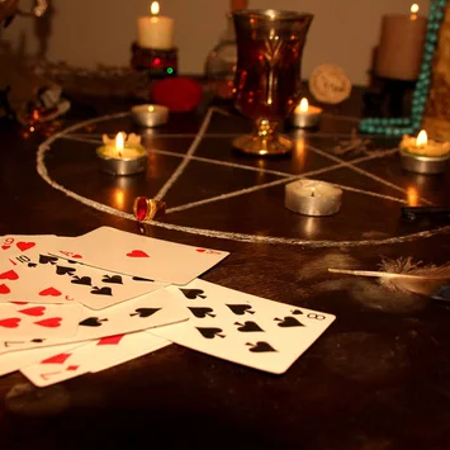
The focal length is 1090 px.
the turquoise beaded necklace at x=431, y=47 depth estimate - 88.0cm
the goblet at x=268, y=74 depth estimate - 79.8cm
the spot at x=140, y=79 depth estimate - 99.2cm
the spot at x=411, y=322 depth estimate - 57.2cm
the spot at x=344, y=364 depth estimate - 53.8cm
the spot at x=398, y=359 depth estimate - 54.3cm
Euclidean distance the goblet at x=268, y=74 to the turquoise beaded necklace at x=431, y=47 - 16.3cm
